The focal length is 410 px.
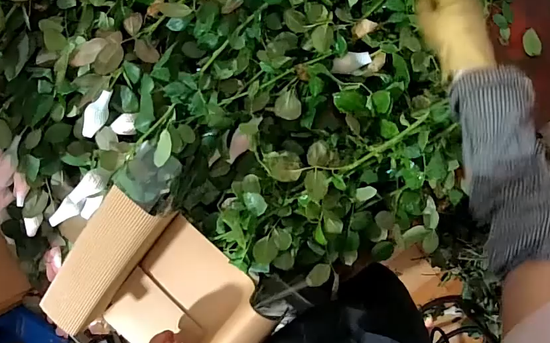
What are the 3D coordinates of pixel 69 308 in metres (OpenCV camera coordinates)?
(-0.279, 0.177, 0.476)

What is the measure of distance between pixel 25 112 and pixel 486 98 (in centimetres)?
63.1

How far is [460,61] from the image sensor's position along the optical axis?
39.0 centimetres

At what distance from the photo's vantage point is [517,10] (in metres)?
0.592

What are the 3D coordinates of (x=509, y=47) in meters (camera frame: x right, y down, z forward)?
(0.402, -0.225, 0.602)

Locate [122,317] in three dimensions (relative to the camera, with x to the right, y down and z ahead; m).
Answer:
(-0.235, 0.217, 0.561)

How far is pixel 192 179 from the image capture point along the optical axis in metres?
0.607

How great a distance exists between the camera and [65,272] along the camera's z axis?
0.472 metres

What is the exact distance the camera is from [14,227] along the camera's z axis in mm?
660

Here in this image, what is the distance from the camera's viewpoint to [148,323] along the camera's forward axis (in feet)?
1.801

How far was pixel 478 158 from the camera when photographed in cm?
39.7

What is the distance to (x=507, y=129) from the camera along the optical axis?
36.7 cm

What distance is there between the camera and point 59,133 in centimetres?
56.3
